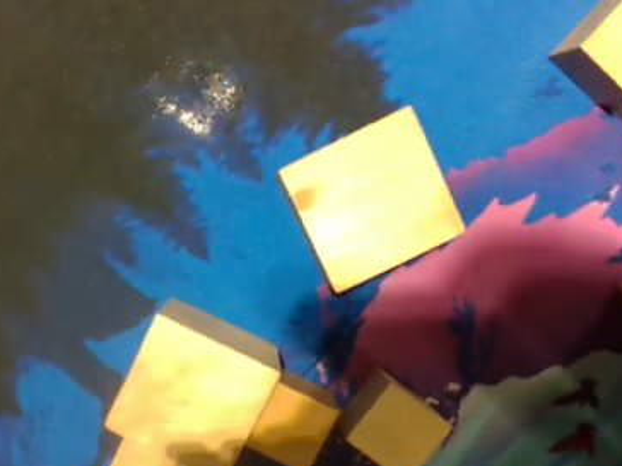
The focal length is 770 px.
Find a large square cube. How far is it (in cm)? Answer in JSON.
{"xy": [373, 198], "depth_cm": 27.1}
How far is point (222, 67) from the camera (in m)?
0.313
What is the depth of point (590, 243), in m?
0.319
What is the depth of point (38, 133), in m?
0.318
